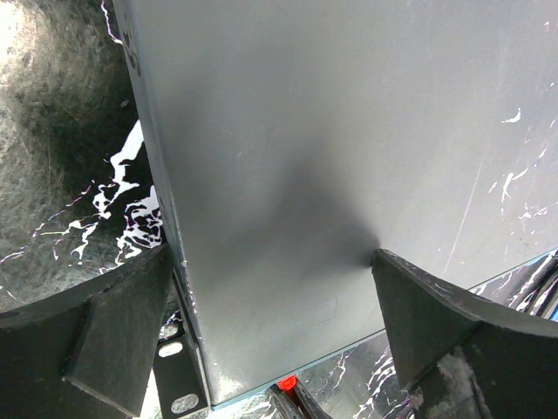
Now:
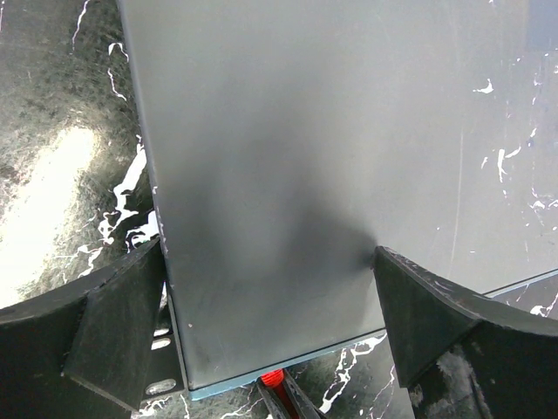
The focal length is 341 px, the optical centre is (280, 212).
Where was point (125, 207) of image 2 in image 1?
[125, 179]
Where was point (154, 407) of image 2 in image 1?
hidden
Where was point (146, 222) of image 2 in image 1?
[148, 195]
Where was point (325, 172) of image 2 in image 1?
[362, 167]
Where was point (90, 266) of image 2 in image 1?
[84, 242]
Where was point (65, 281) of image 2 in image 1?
[57, 259]
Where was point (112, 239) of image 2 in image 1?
[108, 214]
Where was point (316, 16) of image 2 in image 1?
out of view
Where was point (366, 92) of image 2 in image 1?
[421, 77]
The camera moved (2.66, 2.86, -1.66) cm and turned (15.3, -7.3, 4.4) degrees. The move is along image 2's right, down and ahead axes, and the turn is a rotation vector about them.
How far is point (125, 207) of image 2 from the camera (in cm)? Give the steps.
Same point in image 1: (125, 179)
Lens distortion: small
Without the rotation = (125, 179) rotated by (-15.3, 7.3, -4.4) degrees = (175, 280)
Parallax in y = 280 - 207 = 73 px
Pixels from centre = 280 - 212 = 68 px
Depth = (focal length · move down - pixels from centre · move ahead) / parallax = (341 · 2.86 - 68 · (-1.66)) / 73 = (975.26 - (-112.88)) / 73 = 1088.14 / 73 = 14.9 cm
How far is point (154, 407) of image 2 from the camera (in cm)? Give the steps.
Same point in image 1: hidden, so can't triangulate
Estimated depth ≈ 17.3 cm
